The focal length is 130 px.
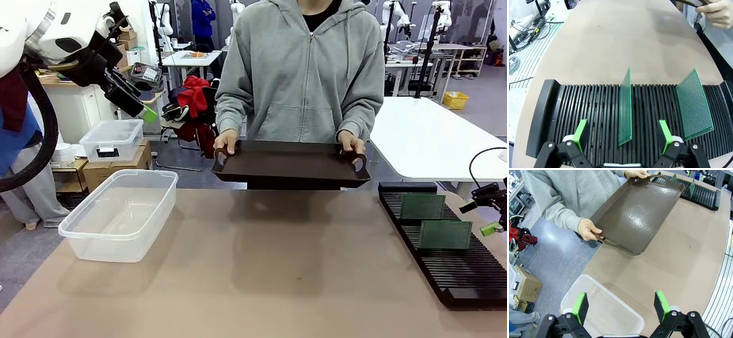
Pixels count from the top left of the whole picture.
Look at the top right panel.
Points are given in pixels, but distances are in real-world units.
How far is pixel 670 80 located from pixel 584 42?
0.985 ft

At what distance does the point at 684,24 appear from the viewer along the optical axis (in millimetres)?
486

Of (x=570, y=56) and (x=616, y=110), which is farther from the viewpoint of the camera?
(x=570, y=56)

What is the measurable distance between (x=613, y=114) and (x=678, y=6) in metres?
3.180

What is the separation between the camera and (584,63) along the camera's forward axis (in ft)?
1.149

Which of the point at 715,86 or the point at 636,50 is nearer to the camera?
the point at 715,86

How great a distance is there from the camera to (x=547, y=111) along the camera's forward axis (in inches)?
8.88

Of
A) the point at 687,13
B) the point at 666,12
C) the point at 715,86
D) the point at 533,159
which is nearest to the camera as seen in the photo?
the point at 533,159

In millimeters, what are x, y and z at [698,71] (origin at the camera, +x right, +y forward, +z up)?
(228, 328, 39)

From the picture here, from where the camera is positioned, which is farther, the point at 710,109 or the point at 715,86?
the point at 715,86

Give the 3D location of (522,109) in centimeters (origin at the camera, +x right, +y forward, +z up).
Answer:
(-26.8, 26.7, -6.9)

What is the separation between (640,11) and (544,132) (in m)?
0.608

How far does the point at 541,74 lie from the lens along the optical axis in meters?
0.334

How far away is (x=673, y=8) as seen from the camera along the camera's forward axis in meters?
0.595

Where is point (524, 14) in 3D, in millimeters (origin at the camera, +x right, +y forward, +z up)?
(-2343, 2094, 1706)

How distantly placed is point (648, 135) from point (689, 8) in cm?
223.8

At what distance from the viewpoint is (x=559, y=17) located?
789mm

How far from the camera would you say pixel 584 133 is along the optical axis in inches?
4.60

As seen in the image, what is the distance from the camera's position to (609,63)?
0.349 meters

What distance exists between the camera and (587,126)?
0.414ft

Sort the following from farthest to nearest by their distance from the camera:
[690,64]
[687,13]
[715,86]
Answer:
[687,13], [690,64], [715,86]

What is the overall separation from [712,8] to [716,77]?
0.211 m

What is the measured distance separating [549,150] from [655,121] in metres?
0.199
